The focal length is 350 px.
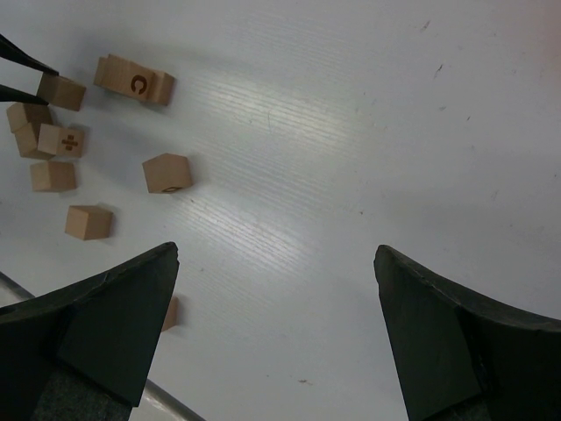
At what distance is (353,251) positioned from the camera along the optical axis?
28.4 centimetres

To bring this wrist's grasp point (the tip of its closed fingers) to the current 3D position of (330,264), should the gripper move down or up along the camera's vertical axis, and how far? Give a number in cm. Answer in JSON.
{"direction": "down", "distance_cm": 2.8}

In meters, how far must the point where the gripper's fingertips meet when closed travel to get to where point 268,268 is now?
0.17

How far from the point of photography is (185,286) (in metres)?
0.34

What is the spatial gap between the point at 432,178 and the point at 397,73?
87 mm

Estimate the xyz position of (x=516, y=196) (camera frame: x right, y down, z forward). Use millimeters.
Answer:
(163, -8, 243)

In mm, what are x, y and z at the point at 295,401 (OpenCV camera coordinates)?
(7, 171, 304)

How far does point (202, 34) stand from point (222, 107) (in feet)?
0.25

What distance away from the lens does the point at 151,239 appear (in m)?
0.35

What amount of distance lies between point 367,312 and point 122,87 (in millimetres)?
290

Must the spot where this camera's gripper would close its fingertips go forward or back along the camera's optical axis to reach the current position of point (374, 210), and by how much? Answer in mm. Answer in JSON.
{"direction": "forward", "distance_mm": 128}

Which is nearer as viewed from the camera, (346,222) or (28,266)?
(346,222)

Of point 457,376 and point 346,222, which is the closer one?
point 457,376

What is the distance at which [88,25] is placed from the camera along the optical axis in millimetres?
378

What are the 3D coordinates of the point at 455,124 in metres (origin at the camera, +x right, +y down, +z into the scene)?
(0.126, -0.063, 0.256)

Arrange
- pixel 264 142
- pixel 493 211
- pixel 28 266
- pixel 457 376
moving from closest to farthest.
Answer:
pixel 457 376 → pixel 493 211 → pixel 264 142 → pixel 28 266

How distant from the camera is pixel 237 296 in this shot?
321 millimetres

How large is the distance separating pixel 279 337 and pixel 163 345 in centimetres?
13.1

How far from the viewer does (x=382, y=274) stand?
0.14m

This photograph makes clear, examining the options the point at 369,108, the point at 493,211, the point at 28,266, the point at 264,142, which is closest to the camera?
the point at 493,211

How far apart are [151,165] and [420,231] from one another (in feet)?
0.79

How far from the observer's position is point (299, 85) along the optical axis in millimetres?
297

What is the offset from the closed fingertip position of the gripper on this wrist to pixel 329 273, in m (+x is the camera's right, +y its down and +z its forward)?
(0.040, 0.036, 0.142)

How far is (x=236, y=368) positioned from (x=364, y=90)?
274 millimetres

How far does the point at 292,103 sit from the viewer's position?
0.982 feet

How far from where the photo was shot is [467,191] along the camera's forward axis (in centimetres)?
25.4

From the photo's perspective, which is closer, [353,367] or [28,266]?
[353,367]
